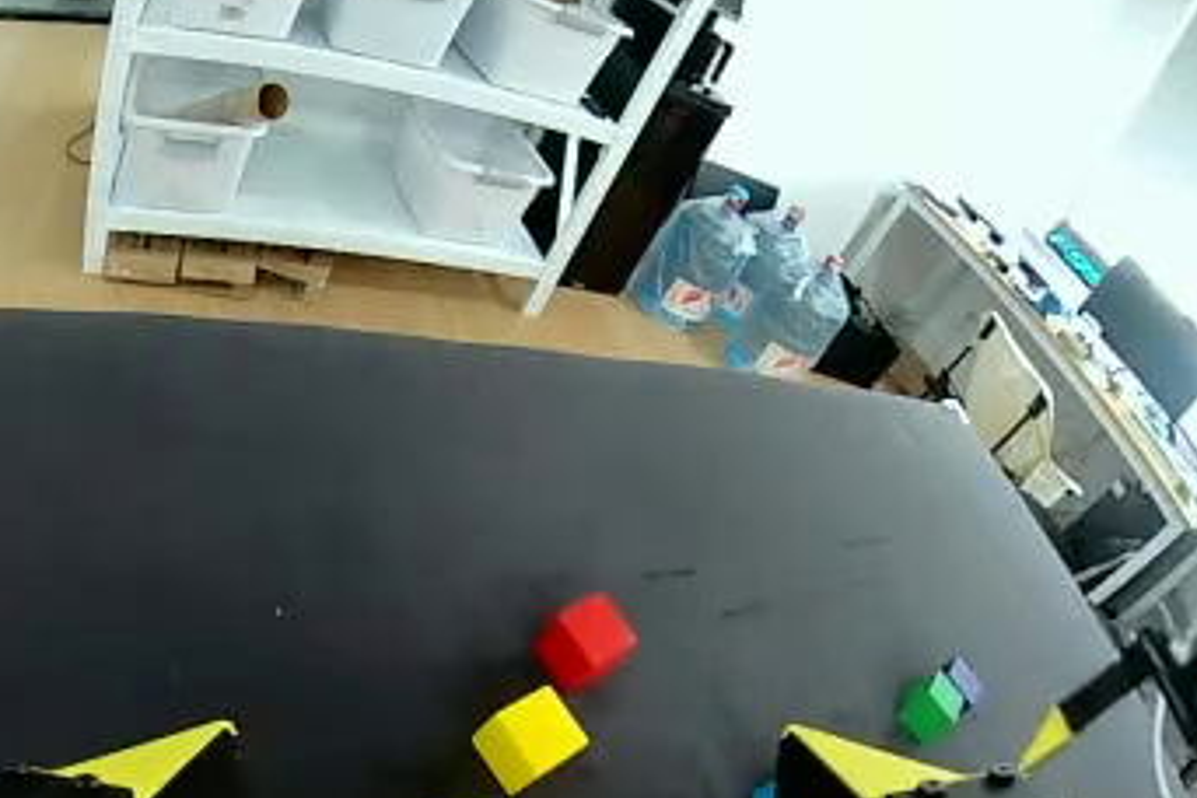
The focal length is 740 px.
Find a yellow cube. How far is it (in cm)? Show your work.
Location: (530, 740)
Edge pixels: (487, 766), (569, 711)
Size in pixels = √((569 − 487)² + (766 − 711)²) = 99 px
Actual size ≈ 4.0 cm
Depth = focal length × actual size ÷ size in pixels = 740 × 4.0 ÷ 99 = 29.9 cm
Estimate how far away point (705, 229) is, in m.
2.052
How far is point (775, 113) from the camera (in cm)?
231.2
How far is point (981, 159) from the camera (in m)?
2.600
